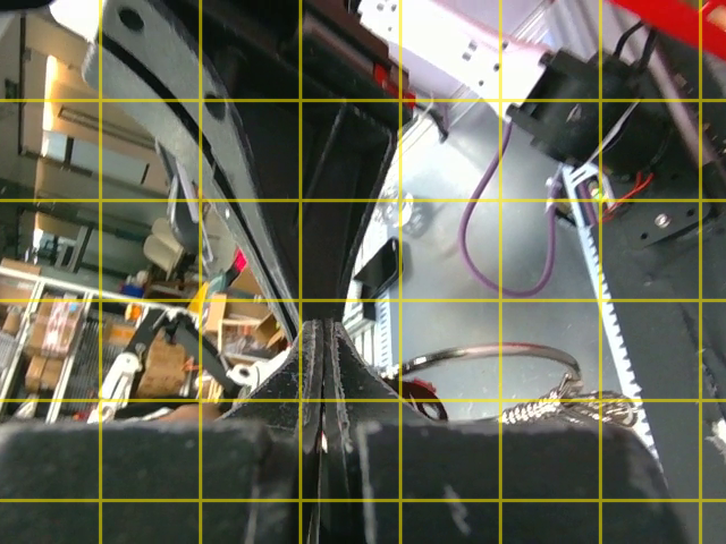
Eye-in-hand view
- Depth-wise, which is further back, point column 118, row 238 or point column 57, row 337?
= point column 118, row 238
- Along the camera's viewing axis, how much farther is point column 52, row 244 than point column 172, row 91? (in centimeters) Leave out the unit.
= 454
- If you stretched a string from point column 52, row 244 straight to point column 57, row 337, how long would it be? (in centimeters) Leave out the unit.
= 225
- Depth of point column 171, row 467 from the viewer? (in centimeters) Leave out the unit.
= 3
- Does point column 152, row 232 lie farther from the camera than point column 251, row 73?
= Yes
